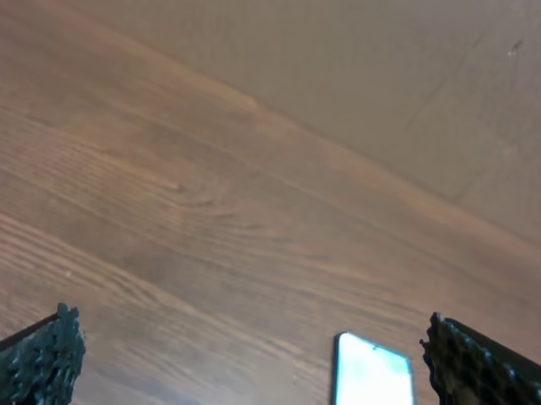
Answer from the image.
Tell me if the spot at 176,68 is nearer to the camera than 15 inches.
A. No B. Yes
A.
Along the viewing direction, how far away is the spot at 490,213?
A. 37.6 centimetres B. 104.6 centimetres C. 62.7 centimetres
C.
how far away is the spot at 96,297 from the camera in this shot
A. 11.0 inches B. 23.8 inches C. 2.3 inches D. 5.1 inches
A.
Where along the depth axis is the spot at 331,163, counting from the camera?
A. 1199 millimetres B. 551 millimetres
B.
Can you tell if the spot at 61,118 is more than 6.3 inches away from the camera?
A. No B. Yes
B.
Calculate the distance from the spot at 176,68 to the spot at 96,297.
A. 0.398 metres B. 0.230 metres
A.
